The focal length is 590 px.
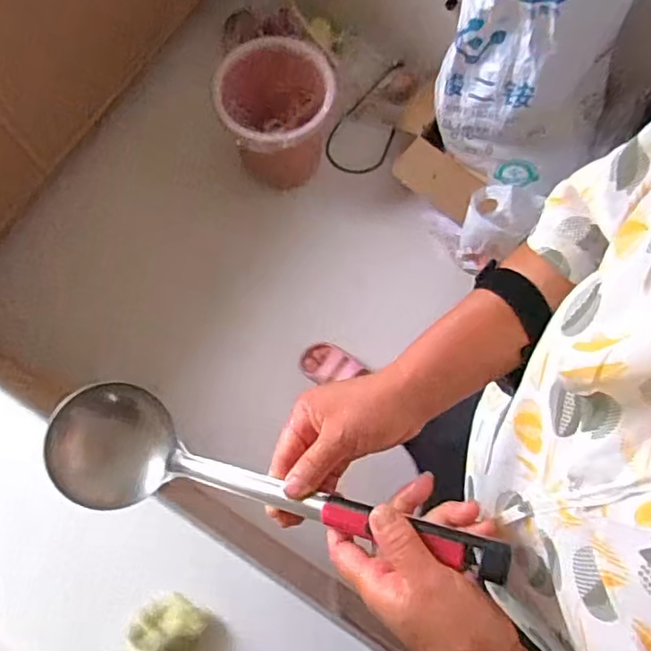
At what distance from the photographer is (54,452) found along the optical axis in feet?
1.438

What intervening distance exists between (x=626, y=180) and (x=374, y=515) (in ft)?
0.824

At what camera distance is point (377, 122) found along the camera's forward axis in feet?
5.674

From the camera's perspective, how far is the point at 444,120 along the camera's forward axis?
1304 millimetres

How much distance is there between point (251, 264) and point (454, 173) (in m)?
0.670

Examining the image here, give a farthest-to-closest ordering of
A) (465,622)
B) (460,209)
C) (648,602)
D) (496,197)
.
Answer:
(460,209) > (496,197) > (465,622) > (648,602)

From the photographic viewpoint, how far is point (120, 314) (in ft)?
5.779

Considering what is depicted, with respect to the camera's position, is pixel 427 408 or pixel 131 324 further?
pixel 131 324

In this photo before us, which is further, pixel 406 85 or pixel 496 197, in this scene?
pixel 406 85

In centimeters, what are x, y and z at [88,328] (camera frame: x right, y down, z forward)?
(-69.7, 0.9, 172.6)

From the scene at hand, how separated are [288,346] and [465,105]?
889mm

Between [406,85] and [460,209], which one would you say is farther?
[406,85]

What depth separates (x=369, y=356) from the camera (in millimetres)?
1792

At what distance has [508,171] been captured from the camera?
1373 millimetres

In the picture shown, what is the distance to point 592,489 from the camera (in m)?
0.280

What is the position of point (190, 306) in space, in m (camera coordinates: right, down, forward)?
(-0.421, -0.060, 1.822)

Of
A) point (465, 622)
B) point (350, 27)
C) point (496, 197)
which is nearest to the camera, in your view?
point (465, 622)

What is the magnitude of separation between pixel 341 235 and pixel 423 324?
0.360m

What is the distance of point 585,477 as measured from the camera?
0.934ft

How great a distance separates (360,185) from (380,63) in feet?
1.357

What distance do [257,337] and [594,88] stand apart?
1.122 metres

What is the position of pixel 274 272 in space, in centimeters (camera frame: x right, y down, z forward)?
(-15.7, -16.5, 182.0)

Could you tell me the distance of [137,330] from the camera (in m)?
1.782
